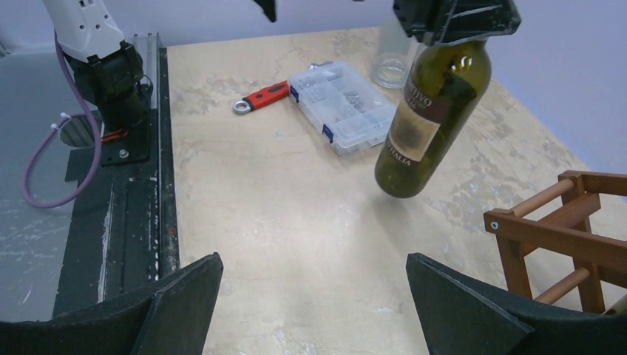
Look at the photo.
(1) Grasp planning: width of the label? No need to be exact.
Solution: approximately 5 centimetres
(2) What's the straight distance from the wine bottle seen at (447, 84) over to the label seen at (421, 115)? No need to be exact.
Solution: approximately 4 centimetres
(3) In this picture, how far from the camera is the label? No need to be exact.
Solution: approximately 32 centimetres
(4) Estimate the camera's range to the wine bottle seen at (447, 84). No need to be exact.
Solution: approximately 29 centimetres
